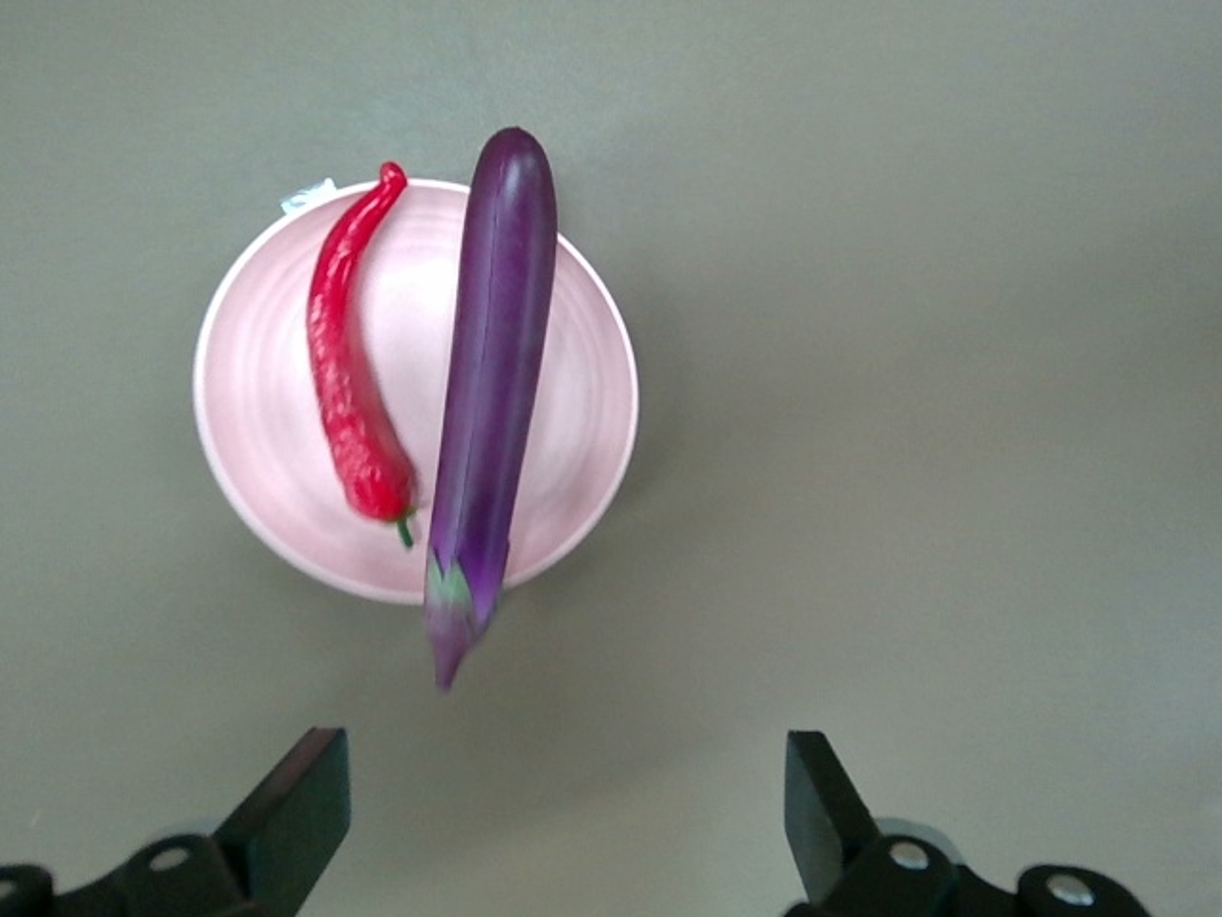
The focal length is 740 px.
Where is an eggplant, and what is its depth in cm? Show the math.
Location: (493, 371)
Endpoints: (462, 660), (523, 130)
Span in pixels = sqrt((523 - 462)**2 + (660 - 130)**2) = 533 px
True span ~ 23.6 cm
Depth = focal length * true span / span in pixels = 740 * 23.6 / 533 = 32.8 cm
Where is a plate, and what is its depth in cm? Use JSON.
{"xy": [256, 411], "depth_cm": 33.9}
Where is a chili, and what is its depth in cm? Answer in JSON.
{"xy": [344, 363], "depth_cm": 32.4}
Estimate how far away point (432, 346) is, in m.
0.36
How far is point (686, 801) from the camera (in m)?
0.46
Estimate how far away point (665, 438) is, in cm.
39.4
